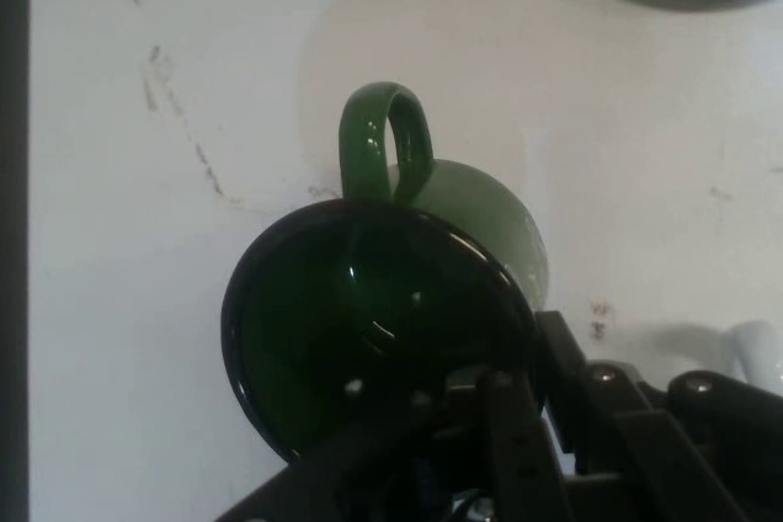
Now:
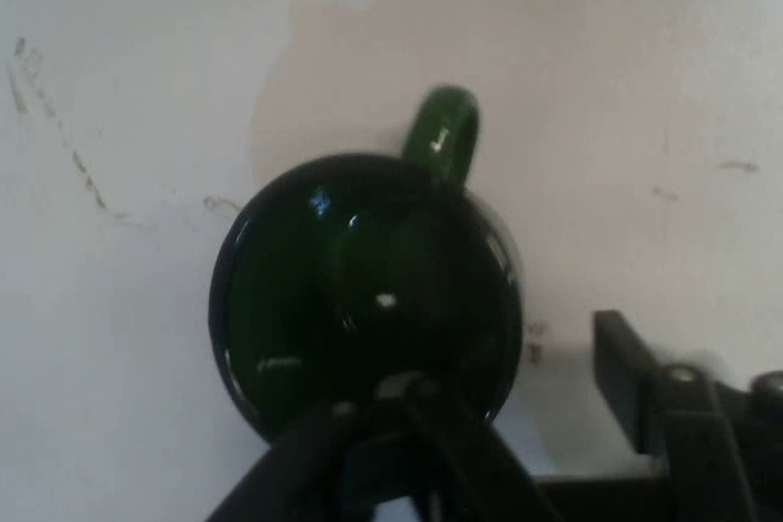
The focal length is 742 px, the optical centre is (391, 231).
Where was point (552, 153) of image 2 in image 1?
[620, 156]
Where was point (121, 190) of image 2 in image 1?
[236, 179]
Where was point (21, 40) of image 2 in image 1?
[156, 48]
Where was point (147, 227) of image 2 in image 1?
[257, 211]
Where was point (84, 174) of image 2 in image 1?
[205, 165]
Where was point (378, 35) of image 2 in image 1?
[470, 51]
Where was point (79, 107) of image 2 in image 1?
[204, 107]
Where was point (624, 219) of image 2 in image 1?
[683, 216]
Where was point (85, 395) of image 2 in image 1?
[194, 358]
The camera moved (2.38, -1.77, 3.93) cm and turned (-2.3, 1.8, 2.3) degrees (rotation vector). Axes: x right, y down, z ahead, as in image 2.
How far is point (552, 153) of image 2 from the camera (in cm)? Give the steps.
In image 1: (620, 156)
Lens distortion: small
Without the rotation = (620, 156) rotated by (2.3, -1.8, -2.3) degrees = (592, 118)
Parallax in x = 592 - 552 = 40 px
Pixels from centre = 592 - 391 = 201 px
Depth = (focal length * move right - pixels from centre * move ahead) / parallax = (742 * 2.38 - 201 * 3.93) / 40 = (1765.96 - 789.93) / 40 = 976.03 / 40 = 24.4 cm
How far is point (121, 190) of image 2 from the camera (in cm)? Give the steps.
In image 1: (236, 179)
Lens distortion: small
Without the rotation = (236, 179) rotated by (2.3, -1.8, -2.3) degrees = (208, 155)
Parallax in x = 208 - 121 = 87 px
Pixels from centre = 208 - 391 = -183 px
Depth = (focal length * move right - pixels from centre * move ahead) / parallax = (742 * 2.38 - (-183) * 3.93) / 87 = (1765.96 - (-719.19)) / 87 = 2485.15 / 87 = 28.6 cm
